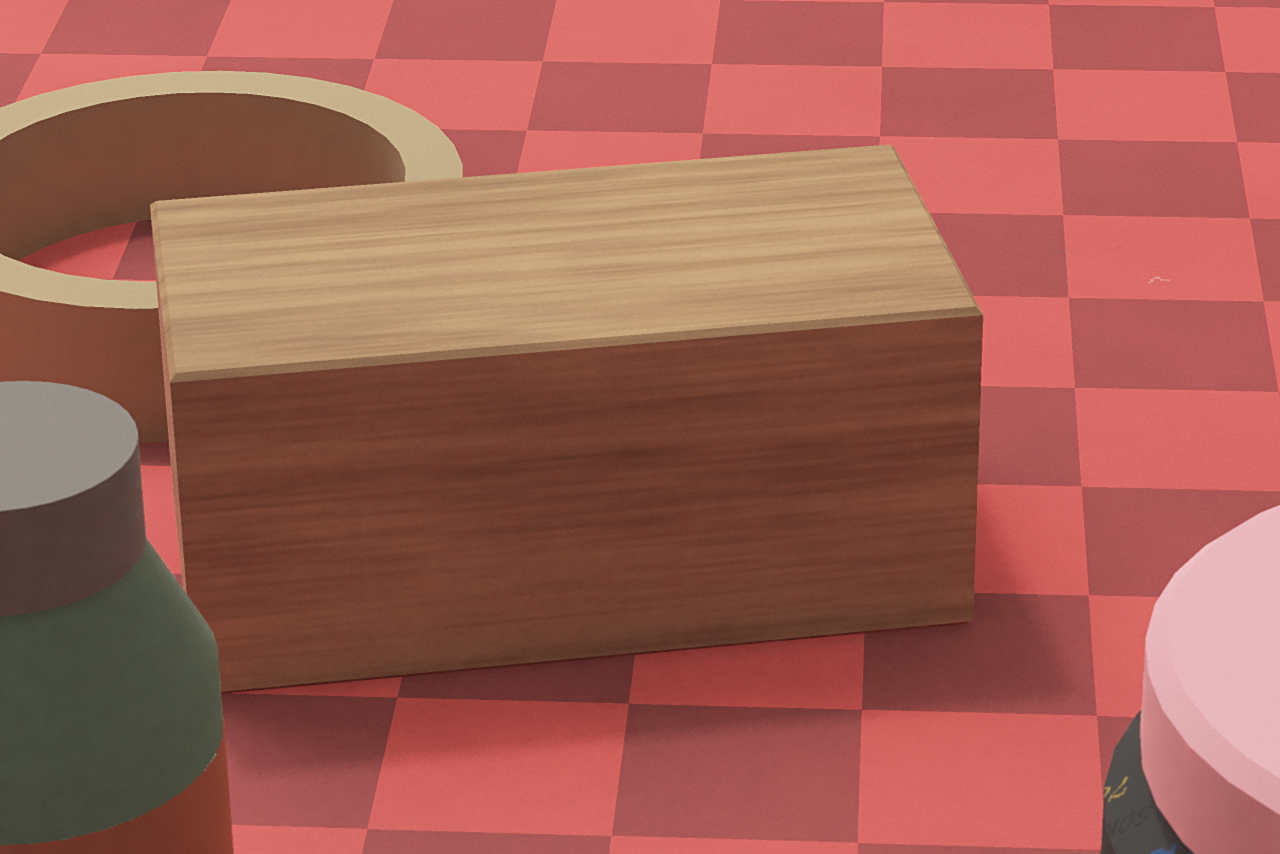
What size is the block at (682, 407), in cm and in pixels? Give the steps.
Physical size ≈ 11.5 cm
Opposite edges: (169, 448), (980, 384)
Apparent size = √((980 - 169)² + (448 - 384)²) = 814 px
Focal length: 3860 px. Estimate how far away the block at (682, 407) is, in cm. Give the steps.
Distance = focal length × physical size / apparent size = 3860 × 11.5 / 814 = 54.5 cm
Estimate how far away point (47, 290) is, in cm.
61.6
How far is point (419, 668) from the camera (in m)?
0.56
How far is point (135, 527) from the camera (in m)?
0.43
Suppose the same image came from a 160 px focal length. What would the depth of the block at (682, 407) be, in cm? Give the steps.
Distance = focal length × physical size / apparent size = 160 × 11.5 / 814 = 2.3 cm
